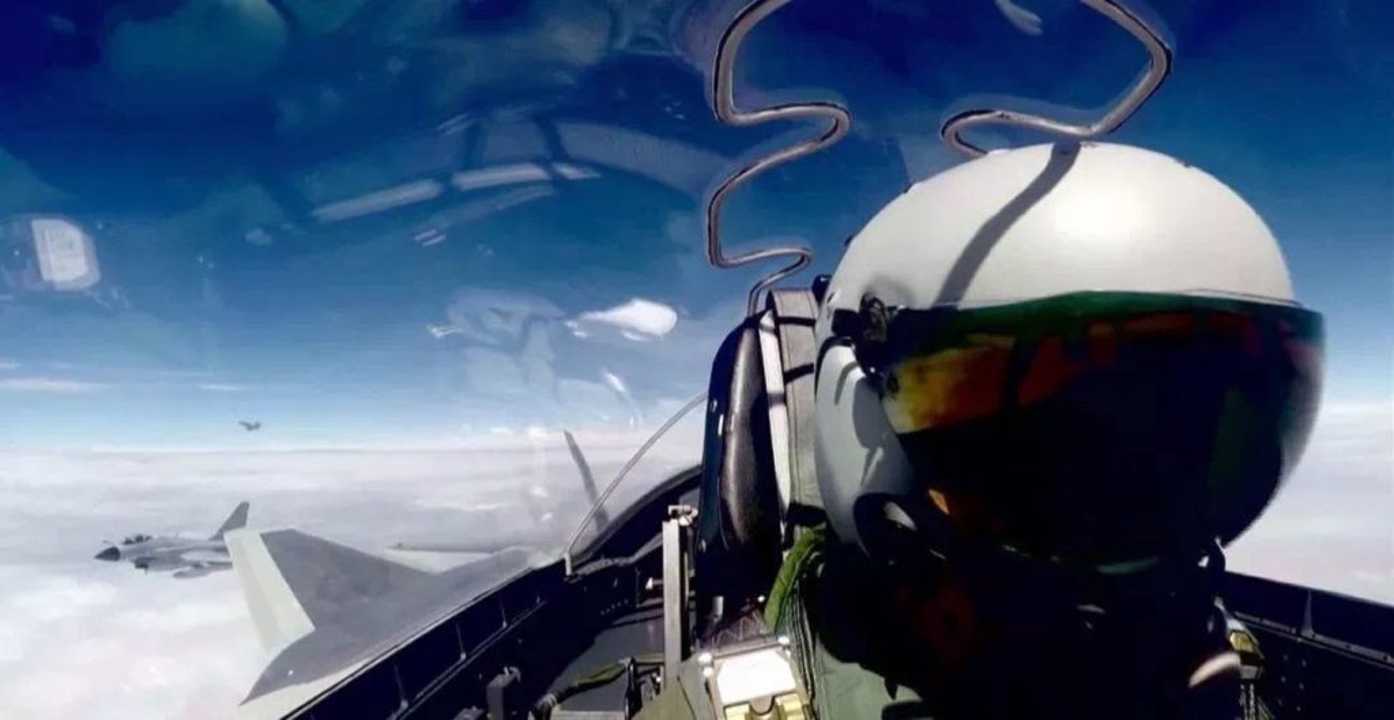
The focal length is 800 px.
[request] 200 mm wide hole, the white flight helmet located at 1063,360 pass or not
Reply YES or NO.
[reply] NO
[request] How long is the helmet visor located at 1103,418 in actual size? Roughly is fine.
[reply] 231 mm
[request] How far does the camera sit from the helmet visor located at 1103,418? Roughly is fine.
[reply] 427 mm
